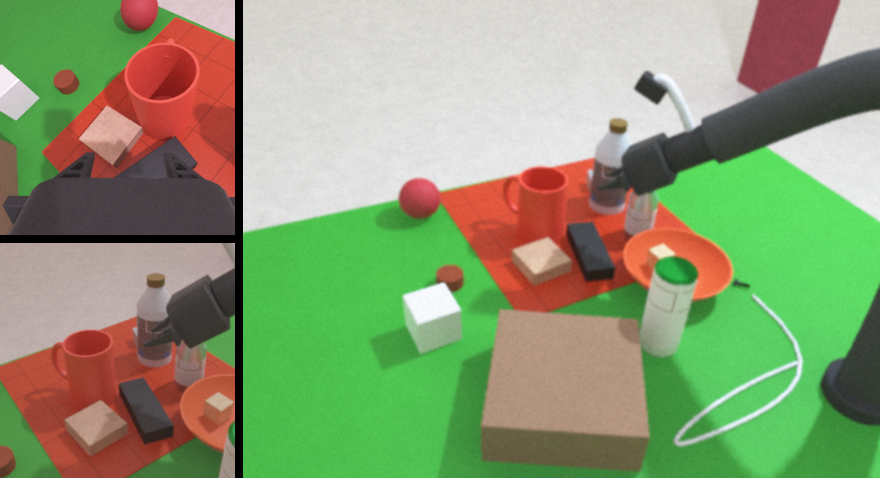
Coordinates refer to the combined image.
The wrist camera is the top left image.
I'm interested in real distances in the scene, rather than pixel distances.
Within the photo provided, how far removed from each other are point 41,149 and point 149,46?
225mm

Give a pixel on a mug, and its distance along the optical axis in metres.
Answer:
(162, 82), 0.270 metres

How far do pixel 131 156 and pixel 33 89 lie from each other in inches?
9.05

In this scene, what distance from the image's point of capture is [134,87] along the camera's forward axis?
9.61 inches

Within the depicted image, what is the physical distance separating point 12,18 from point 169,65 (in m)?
0.439

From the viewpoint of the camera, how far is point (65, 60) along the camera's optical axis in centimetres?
39.3

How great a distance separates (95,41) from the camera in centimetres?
39.6

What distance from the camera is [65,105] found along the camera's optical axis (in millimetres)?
345

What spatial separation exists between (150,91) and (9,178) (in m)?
0.238

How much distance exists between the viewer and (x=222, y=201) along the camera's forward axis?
0.210 feet

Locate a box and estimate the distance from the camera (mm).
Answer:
(111, 136), 270 mm

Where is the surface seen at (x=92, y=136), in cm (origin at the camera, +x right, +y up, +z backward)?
(-3.5, -2.7, -27.6)

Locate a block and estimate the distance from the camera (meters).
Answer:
(7, 93), 0.315 meters

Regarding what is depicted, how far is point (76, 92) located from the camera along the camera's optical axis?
1.151ft

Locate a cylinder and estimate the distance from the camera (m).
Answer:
(65, 81), 0.338 m

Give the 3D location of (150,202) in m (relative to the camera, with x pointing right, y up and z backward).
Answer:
(0.011, -0.028, -0.063)

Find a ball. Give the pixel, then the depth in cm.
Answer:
(139,8), 32.7 cm

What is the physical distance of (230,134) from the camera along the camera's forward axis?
0.254 m

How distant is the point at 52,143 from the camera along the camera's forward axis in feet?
1.029
